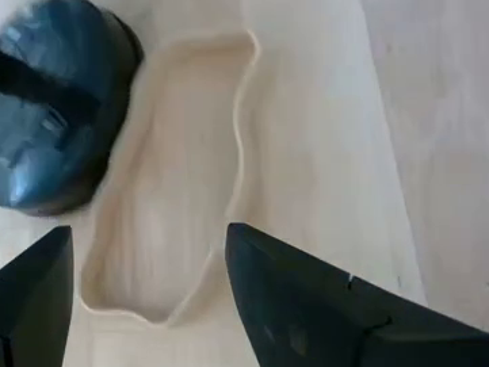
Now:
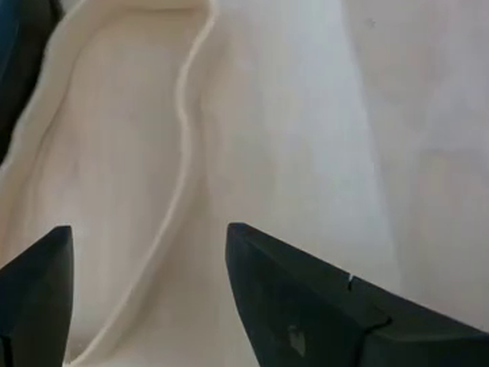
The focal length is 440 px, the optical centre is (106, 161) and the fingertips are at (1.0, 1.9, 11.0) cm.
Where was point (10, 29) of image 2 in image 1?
[104, 76]
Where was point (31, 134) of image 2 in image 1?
[125, 156]
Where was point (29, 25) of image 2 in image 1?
[118, 71]
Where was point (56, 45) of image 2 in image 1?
[140, 86]
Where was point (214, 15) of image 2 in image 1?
[257, 56]
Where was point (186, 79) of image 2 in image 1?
[238, 106]
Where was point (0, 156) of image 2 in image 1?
[102, 174]
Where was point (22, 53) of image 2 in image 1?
[115, 94]
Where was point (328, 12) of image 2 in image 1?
[354, 43]
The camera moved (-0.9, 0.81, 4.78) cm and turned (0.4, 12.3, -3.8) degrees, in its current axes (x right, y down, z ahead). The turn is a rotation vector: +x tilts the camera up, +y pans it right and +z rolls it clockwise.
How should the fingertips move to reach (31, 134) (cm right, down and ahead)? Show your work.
Match in image 1: (125, 156)
Lens distortion: small
Corrected for the turn = (125, 156) rotated by (-0.4, -12.3, 3.8) degrees = (30, 157)
Shift in y = 157 − 134 = 23 px
Pixels from centre = 157 − 161 = -4 px
Depth = (focal length × move down − pixels from centre × move ahead) / shift = (440 × 0.81 − (-4) × 4.78) / 23 = (356.4 − (-19.12)) / 23 = 375.52 / 23 = 16.3 cm
Right of the camera = (x − centre x) × depth / focal length = (31 − 106) × 16.3 / 440 = -2.8 cm
Down from the camera = (y − centre y) × depth / focal length = (134 − 161) × 16.3 / 440 = -1.0 cm
From the fingertips = (right, down, depth) − fingertips = (-2.8, -1.0, 16.3) − (1.0, 1.9, 11.0) = (-3.8, -2.9, 5.3) cm
Between the fingers? no
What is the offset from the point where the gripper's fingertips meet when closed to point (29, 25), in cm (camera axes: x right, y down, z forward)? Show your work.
Match in image 1: (118, 71)
Lens distortion: small
Corrected for the turn = (118, 71) rotated by (-0.4, -12.3, 3.8) degrees = (29, 71)
Shift in y = 71 − 25 = 46 px
Pixels from centre = 71 − 161 = -90 px
Depth = (focal length × move down − pixels from centre × move ahead) / shift = (440 × 0.81 − (-90) × 4.78) / 46 = (356.4 − (-430.2)) / 46 = 786.6 / 46 = 17.1 cm
Right of the camera = (x − centre x) × depth / focal length = (29 − 106) × 17.1 / 440 = -3.0 cm
Down from the camera = (y − centre y) × depth / focal length = (25 − 161) × 17.1 / 440 = -5.3 cm
From the fingertips = (right, down, depth) − fingertips = (-3.0, -5.3, 17.1) − (1.0, 1.9, 11.0) = (-4.0, -7.2, 6.1) cm
Between the fingers? no
